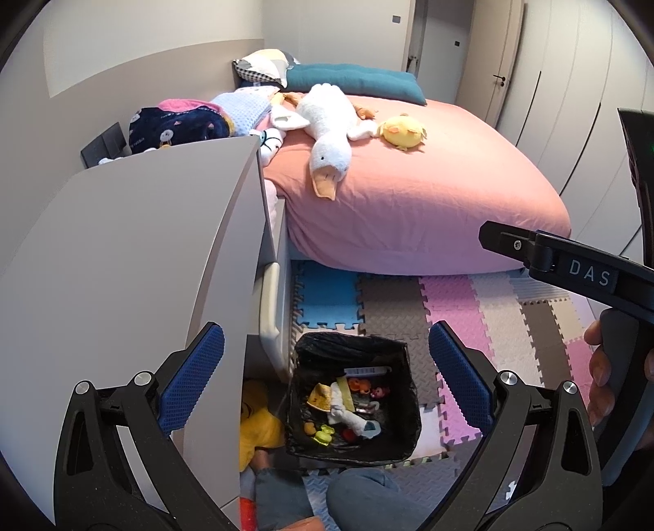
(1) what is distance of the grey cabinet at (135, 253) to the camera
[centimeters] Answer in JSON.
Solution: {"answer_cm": 20.1}
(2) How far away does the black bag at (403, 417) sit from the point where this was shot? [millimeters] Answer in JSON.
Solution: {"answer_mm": 623}
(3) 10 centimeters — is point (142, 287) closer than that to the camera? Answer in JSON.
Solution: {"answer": false}
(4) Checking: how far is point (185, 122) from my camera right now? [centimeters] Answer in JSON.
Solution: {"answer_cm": 48.9}
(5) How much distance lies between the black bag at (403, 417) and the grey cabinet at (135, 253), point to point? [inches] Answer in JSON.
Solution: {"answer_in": 29.9}
